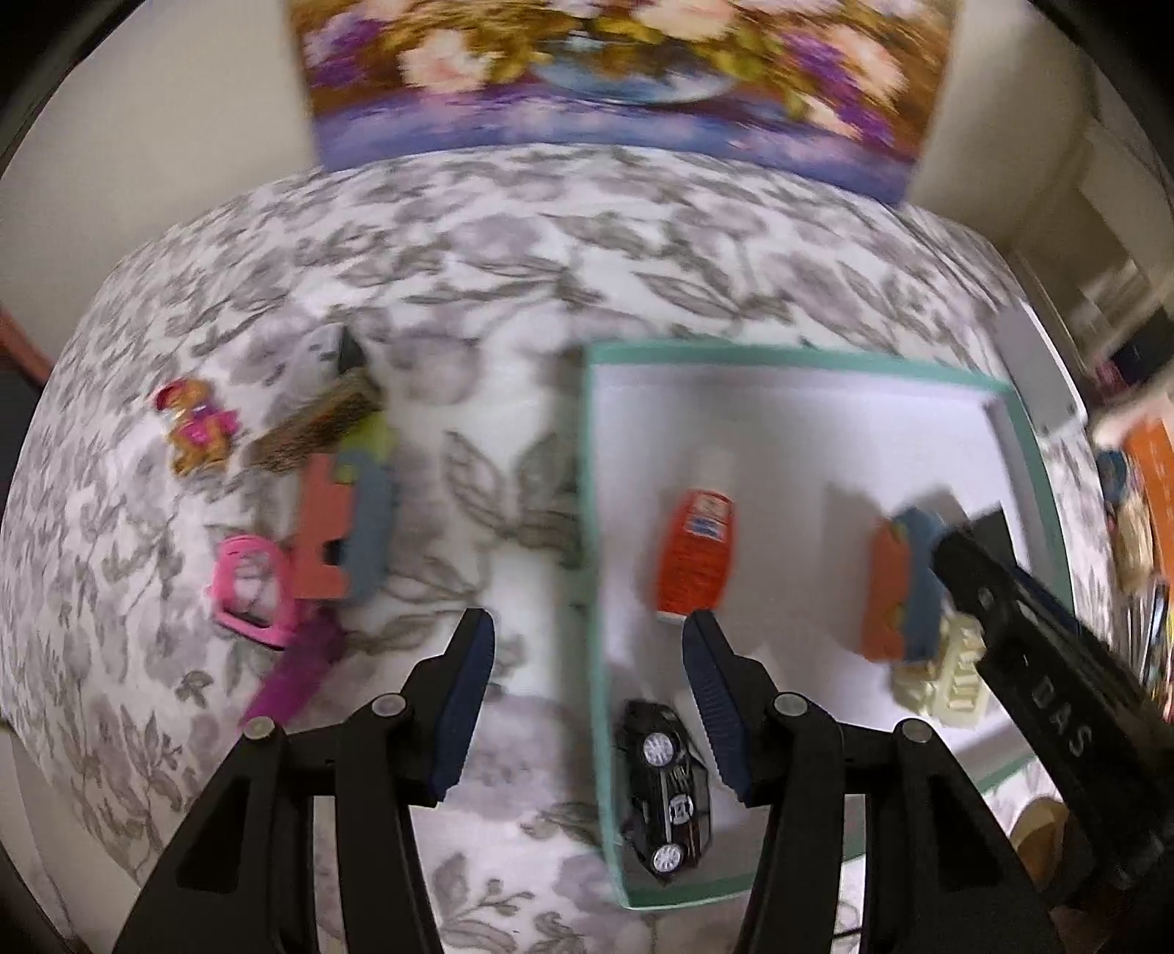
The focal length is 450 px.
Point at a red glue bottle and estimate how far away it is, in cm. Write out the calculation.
Location: (698, 548)
Edges: (669, 530), (733, 541)
Size in the image = sqrt((733 - 669)**2 + (541 - 530)**2) = 65 px
Actual size ~ 2.6 cm
Distance from the camera = focal length * actual size / size in the image = 450 * 2.6 / 65 = 18.0 cm
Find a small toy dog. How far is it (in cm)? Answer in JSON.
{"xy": [202, 432], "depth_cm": 19.2}
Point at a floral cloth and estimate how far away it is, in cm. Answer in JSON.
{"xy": [470, 269], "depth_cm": 24.7}
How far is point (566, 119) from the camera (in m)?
0.287
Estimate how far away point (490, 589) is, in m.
0.185
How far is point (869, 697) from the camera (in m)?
0.164
